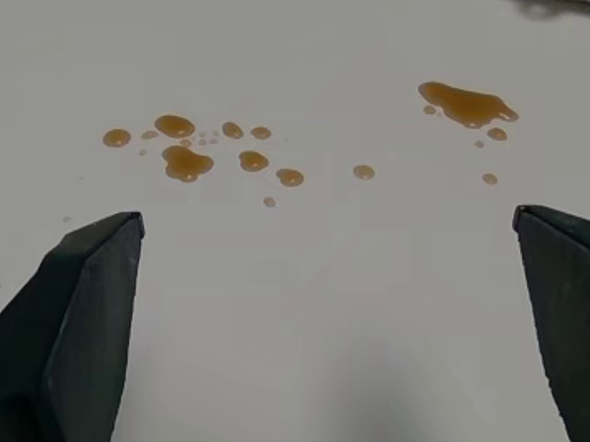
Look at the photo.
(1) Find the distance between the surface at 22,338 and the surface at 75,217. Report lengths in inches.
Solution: Approximately 6.3 inches.
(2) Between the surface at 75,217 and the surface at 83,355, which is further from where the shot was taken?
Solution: That's the surface at 75,217.
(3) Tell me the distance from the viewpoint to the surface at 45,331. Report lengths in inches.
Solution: Its depth is about 3.5 inches.
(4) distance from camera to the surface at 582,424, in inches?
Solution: It's roughly 3.9 inches from the lens.
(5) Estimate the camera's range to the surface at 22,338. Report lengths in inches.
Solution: I'd estimate 3.4 inches.
